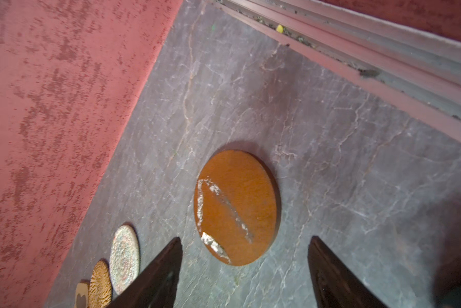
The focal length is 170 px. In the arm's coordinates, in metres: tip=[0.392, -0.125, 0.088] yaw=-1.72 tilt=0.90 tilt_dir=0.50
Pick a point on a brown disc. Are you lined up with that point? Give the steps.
Brown disc: at (236, 198)
Where the gripper would land if lowered straight down: (292, 224)
Offset right in the image ≈ -0.052 m
Offset up in the image ≈ 0.021 m
Image right, in the arm's axes = (cos(yaw), sin(yaw)) = (cos(-1.72), sin(-1.72)) = (-0.149, -0.989)
Image up, in the arm's axes = (-sin(yaw), cos(yaw)) = (0.989, -0.149)
Move = offset right * image right + offset up * image up = -0.052 * (-0.149, -0.989) + 0.021 * (0.989, -0.149) = (0.029, 0.048) m
Target = tip + move = (0.392, -0.125) + (0.029, 0.048) = (0.421, -0.077) m
Distance to move = sqrt(0.029^2 + 0.048^2) = 0.056 m
Lined up (within 0.02 m)? 0.056 >= 0.02, so no
